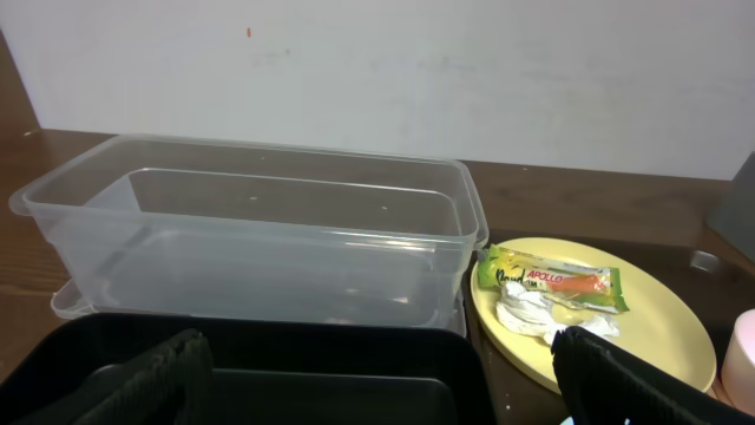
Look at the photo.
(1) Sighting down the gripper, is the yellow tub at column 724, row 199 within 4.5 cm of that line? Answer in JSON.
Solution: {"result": null}
